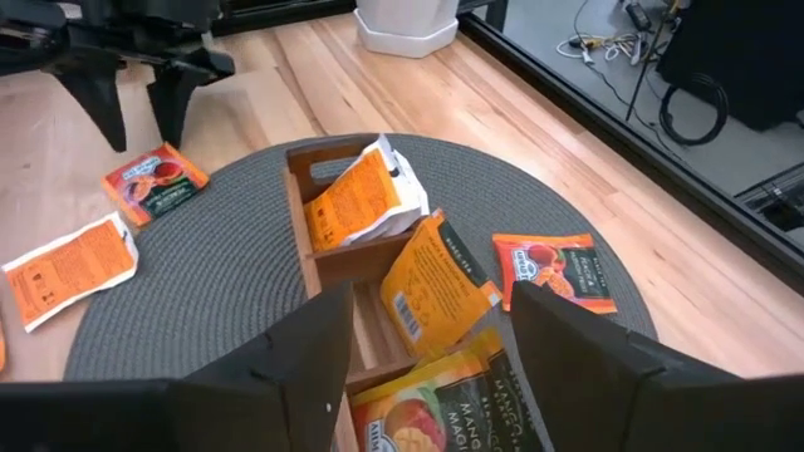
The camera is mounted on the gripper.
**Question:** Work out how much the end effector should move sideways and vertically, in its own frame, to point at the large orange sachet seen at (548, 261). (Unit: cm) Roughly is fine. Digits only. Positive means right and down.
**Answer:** 10, 7

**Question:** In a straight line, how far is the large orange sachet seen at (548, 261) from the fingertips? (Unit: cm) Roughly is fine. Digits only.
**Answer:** 21

